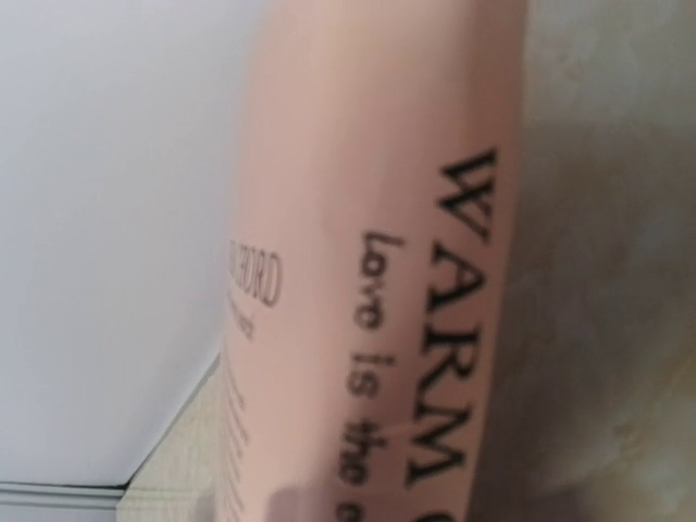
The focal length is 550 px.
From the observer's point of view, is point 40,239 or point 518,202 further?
point 40,239

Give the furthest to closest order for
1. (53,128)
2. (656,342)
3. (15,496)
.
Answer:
(15,496) → (53,128) → (656,342)

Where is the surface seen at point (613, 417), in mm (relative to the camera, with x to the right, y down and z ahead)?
(74, 43, 140)

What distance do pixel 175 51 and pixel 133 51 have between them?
2.0 centimetres

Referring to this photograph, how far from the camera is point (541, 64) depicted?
184 mm

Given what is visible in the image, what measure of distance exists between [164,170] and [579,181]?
0.742ft

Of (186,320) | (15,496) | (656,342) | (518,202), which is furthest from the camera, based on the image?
(15,496)

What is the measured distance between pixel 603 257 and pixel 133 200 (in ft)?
0.87

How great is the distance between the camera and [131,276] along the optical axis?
0.38 meters

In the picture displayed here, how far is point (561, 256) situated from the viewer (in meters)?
0.17

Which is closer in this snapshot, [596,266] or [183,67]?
[596,266]

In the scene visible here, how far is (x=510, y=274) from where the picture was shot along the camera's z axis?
18.4 centimetres

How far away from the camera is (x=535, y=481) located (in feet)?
0.52

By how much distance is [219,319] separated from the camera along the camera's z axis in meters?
0.44

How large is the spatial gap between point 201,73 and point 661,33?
7.91 inches

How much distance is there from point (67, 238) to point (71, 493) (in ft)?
2.16

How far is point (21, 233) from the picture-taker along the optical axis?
0.33m

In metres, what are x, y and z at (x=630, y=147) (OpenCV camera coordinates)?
(0.083, -0.033, 0.148)

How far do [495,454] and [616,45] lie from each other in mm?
137

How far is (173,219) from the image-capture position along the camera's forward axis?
340 millimetres

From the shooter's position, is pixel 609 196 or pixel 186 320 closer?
pixel 609 196

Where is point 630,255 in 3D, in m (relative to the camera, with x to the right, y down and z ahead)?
(0.080, -0.002, 0.144)

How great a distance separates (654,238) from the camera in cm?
13.8
